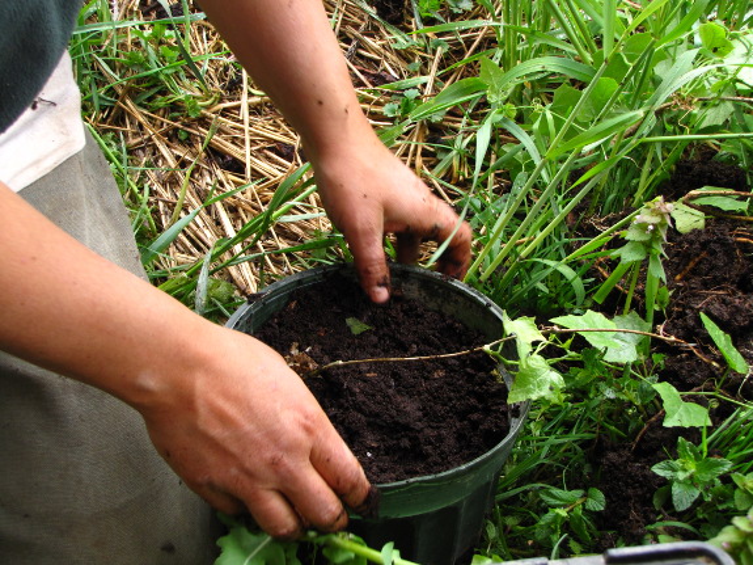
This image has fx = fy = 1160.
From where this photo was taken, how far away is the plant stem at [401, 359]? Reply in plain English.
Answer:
From the lens, the plant stem at [401, 359] is about 34.2 inches away.
